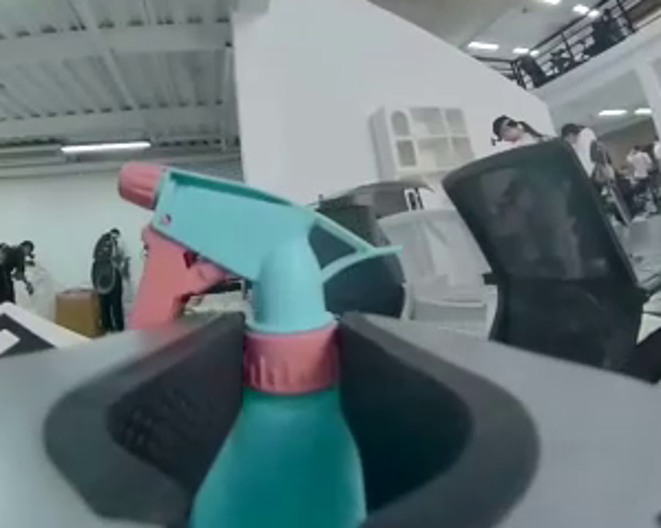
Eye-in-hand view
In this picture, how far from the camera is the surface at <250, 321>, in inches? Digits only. 4.5
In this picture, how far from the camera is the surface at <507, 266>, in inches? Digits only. 37.4
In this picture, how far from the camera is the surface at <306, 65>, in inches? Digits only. 93.7
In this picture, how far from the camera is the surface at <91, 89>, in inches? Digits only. 100.0
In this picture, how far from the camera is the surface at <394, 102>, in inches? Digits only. 108.0
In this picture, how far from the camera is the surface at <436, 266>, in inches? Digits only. 53.4
